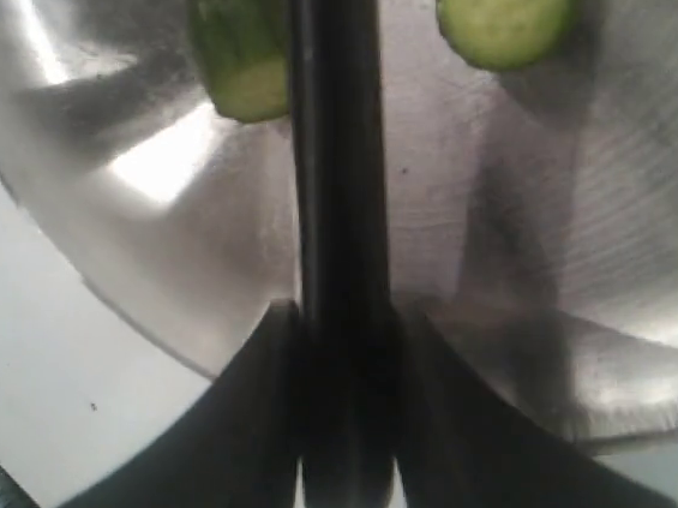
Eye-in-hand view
Operator: So how much further back is the spot at (x=148, y=262) than the spot at (x=361, y=115), then in centimetres?
Robot: Around 7.6 cm
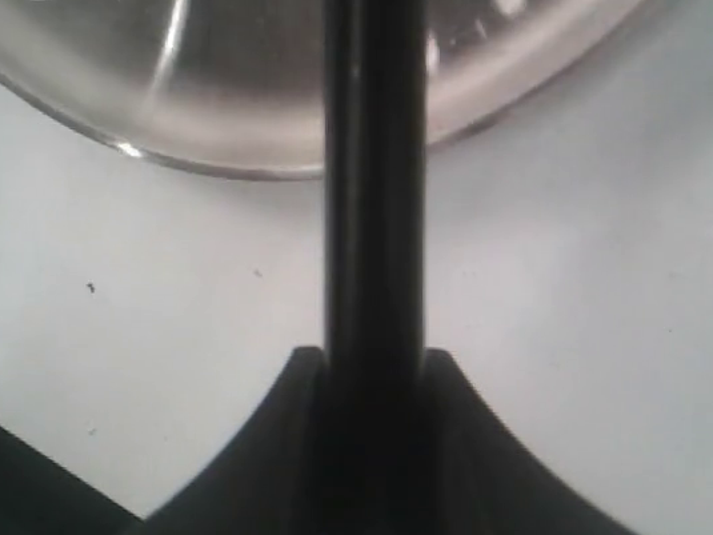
Operator: So how much further back is the spot at (x=252, y=248) than the knife at (x=373, y=164), then in centimetres?
Robot: Around 10.8 cm
